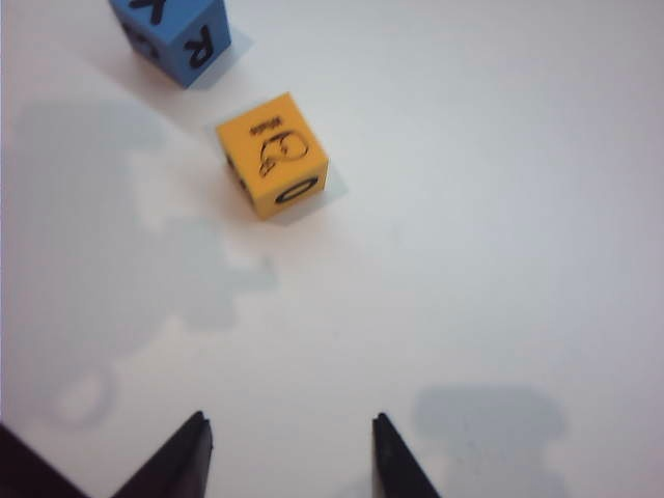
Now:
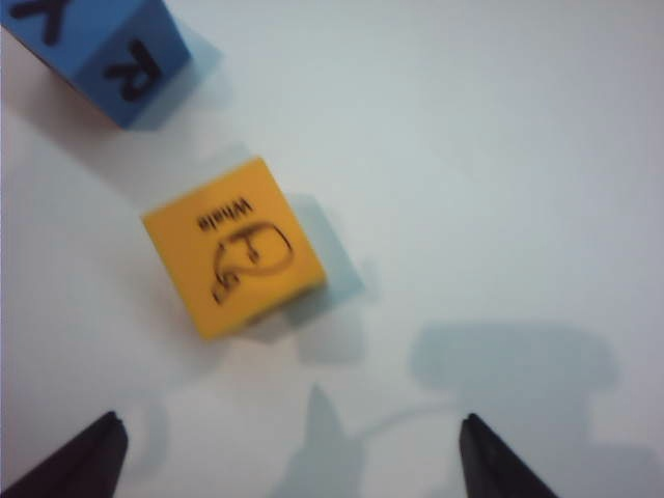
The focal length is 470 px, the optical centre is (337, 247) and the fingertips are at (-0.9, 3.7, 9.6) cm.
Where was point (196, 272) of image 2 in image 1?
[249, 158]
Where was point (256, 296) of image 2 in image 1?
[285, 173]
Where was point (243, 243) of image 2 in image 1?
[278, 142]
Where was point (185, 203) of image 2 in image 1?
[242, 119]
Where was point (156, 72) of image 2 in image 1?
[210, 51]
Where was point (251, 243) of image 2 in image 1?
[283, 142]
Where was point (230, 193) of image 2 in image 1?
[270, 113]
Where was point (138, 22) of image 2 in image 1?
[209, 13]
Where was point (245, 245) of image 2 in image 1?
[279, 143]
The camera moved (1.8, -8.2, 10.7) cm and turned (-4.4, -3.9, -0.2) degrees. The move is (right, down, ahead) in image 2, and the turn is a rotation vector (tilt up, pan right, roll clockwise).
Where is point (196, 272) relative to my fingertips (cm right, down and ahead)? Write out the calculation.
Same point in image 1: (249, 158)
Lens distortion: small
With the camera's turn undone = (249, 158) rotated by (4.4, 3.9, 0.2) degrees = (281, 121)
Shift in y = 121 - 272 = -151 px
Pixels from centre = 121 - 247 = -126 px
Depth = (focal length * move down - pixels from centre * move ahead) / shift = (470 * (-8.2) - (-126) * 10.7) / (-151) = (-3854 - (-1348.2)) / (-151) = -2505.8 / (-151) = 16.6 cm
Right of the camera = (x - centre x) * depth / focal length = (196 - 337) * 16.6 / 470 = -5.0 cm
Down from the camera = (y - centre y) * depth / focal length = (272 - 247) * 16.6 / 470 = 0.9 cm
From the fingertips = (right, down, depth) - fingertips = (-5.0, 0.9, 16.6) - (-0.9, 3.7, 9.6) = (-4.1, -2.8, 7.0) cm
Would the fingertips close on that exact spot? no
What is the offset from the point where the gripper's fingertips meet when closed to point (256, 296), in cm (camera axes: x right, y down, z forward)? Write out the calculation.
Same point in image 1: (285, 173)
Lens distortion: small
With the camera's turn undone = (285, 173) rotated by (4.4, 3.9, 0.2) degrees = (317, 136)
Shift in y = 136 - 296 = -160 px
Pixels from centre = 136 - 247 = -111 px
Depth = (focal length * move down - pixels from centre * move ahead) / shift = (470 * (-8.2) - (-111) * 10.7) / (-160) = (-3854 - (-1187.7)) / (-160) = -2666.3 / (-160) = 16.7 cm
Right of the camera = (x - centre x) * depth / focal length = (256 - 337) * 16.7 / 470 = -2.9 cm
Down from the camera = (y - centre y) * depth / focal length = (296 - 247) * 16.7 / 470 = 1.7 cm
From the fingertips = (right, down, depth) - fingertips = (-2.9, 1.7, 16.7) - (-0.9, 3.7, 9.6) = (-2.0, -2.0, 7.1) cm
Would the fingertips close on that exact spot? no
